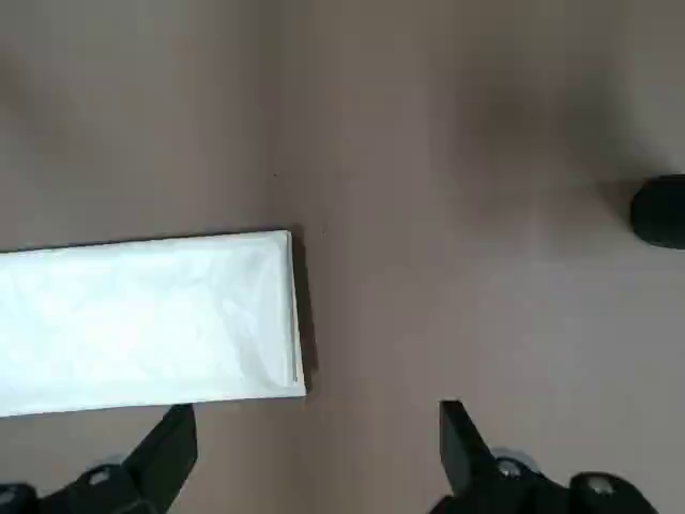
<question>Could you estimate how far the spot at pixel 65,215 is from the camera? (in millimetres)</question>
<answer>585 mm.</answer>
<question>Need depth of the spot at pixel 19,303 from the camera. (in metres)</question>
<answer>0.596 m.</answer>
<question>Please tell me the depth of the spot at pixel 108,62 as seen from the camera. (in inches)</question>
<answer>21.8 in.</answer>
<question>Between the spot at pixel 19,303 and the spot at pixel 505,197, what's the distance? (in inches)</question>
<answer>27.7 in.</answer>
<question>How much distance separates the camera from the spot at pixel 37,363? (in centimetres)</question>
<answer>60.7 cm.</answer>
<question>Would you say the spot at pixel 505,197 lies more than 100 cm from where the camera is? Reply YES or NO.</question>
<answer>NO.</answer>
